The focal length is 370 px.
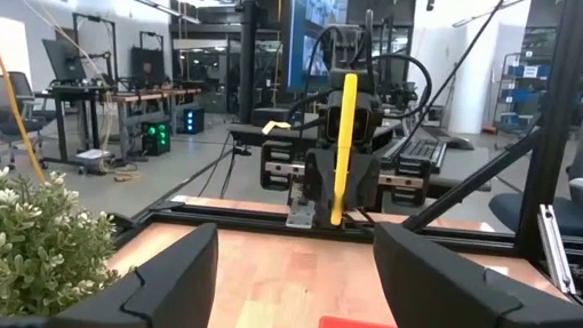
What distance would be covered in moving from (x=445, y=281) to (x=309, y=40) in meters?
1.21

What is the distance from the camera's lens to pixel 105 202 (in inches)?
122.40

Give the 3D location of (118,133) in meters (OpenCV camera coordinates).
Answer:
(-2.269, -0.405, 4.695)

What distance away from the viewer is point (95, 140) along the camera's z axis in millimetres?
4388

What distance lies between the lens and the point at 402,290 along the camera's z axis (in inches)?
3.56

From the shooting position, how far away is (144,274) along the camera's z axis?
0.07 metres

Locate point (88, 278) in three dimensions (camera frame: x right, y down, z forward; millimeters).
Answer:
(-171, 96, 295)

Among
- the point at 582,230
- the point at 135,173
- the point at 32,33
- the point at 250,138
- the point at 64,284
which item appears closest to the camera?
the point at 64,284

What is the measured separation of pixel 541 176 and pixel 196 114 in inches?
211.57

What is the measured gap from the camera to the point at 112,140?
472.4cm

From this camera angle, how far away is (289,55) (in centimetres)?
110.6

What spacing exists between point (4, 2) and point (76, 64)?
199.2cm

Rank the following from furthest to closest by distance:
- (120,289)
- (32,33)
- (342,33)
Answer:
1. (32,33)
2. (342,33)
3. (120,289)

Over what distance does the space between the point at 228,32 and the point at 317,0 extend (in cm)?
470.7

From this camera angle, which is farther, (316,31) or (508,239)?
(316,31)

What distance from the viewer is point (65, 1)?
5036 millimetres

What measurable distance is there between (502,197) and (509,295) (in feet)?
7.22

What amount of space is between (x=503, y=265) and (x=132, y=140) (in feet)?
15.98

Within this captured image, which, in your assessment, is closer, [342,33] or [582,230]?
[342,33]

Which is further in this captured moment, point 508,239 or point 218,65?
point 218,65

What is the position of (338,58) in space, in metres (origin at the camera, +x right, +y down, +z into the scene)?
(0.075, -0.169, 0.607)

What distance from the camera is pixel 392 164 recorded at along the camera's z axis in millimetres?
431

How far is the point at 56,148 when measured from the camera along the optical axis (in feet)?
14.60
